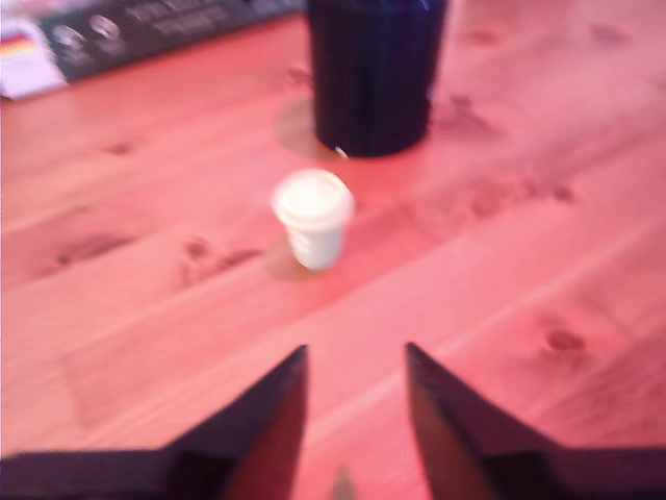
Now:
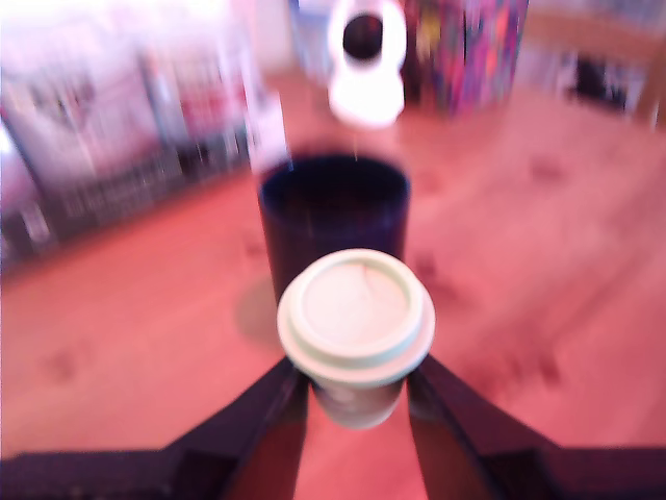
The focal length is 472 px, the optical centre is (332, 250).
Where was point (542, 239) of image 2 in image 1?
[588, 90]
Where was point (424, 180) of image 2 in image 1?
[478, 31]
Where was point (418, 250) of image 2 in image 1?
[456, 86]
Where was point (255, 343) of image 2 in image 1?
[290, 148]
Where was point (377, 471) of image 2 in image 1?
[382, 247]
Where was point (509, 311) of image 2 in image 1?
[536, 146]
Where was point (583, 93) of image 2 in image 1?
out of view
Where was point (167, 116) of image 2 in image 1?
out of view
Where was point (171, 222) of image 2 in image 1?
[224, 48]
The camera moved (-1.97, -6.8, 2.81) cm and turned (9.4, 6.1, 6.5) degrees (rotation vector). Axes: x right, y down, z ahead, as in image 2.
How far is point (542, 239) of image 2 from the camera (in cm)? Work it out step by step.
Match in image 1: (588, 90)
Lens distortion: small
With the camera's turn undone = (588, 90) rotated by (-9.4, -6.1, -6.5) degrees = (504, 155)
Disparity in y = 155 - 239 = -84 px
Pixels from centre = 155 - 250 = -95 px
Depth = (focal length * move down - pixels from centre * move ahead) / disparity = (472 * (-6.8) - (-95) * 2.81) / (-84) = (-3209.6 - (-266.95)) / (-84) = -2942.65 / (-84) = 35.0 cm
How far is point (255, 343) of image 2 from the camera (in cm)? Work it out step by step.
Match in image 1: (290, 148)
Lens distortion: small
With the camera's turn undone = (290, 148) rotated by (-9.4, -6.1, -6.5) degrees = (233, 234)
Disparity in y = 234 - 343 = -109 px
Pixels from centre = 234 - 250 = -16 px
Depth = (focal length * move down - pixels from centre * move ahead) / disparity = (472 * (-6.8) - (-16) * 2.81) / (-109) = (-3209.6 - (-44.96)) / (-109) = -3164.64 / (-109) = 29.0 cm
